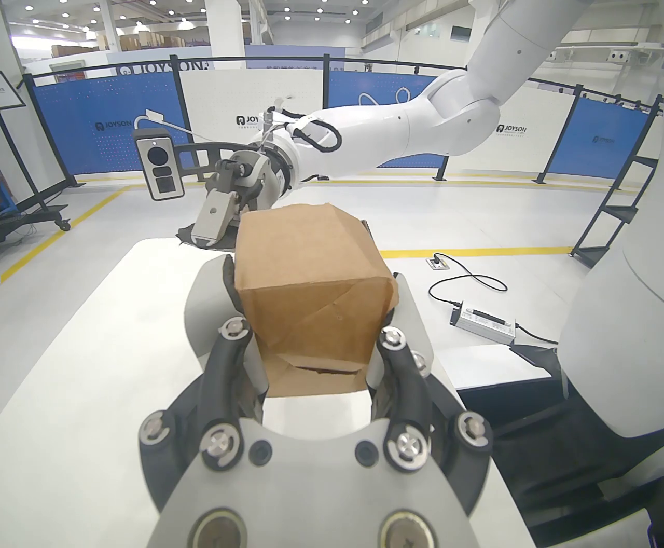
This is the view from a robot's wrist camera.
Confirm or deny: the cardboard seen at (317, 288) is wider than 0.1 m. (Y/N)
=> N.
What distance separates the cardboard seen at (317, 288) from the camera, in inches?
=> The camera is 4 in from the cardboard seen at (317, 288).
